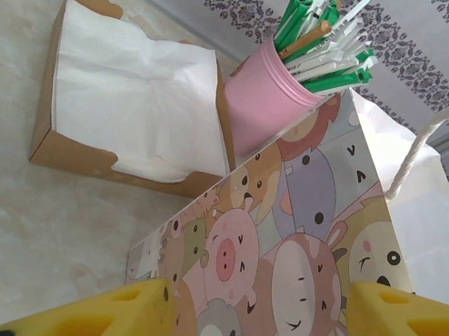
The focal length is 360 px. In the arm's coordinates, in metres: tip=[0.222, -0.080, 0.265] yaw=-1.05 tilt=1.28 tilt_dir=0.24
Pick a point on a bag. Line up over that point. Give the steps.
Bag: at (290, 245)
Spot straight below the gripper: below the picture
Error right in the picture: about 0.061 m
Error up in the picture: about 0.055 m
Picture right, in the arm's axes = (cos(yaw), sin(yaw)) = (cos(-1.05), sin(-1.05)) = (0.498, -0.867)
Picture up, in the arm's axes = (-sin(yaw), cos(yaw)) = (0.867, 0.498)
Move = error right * picture right + error up * picture up = 0.061 * (0.498, -0.867) + 0.055 * (0.867, 0.498) = (0.078, -0.025) m
New position = tip + move = (0.222, -0.080) + (0.078, -0.025) = (0.300, -0.105) m
Length of the move = sqrt(0.078^2 + (-0.025)^2) = 0.082 m
Lined up to begin with (within 0.02 m)? 0.082 >= 0.02, so no
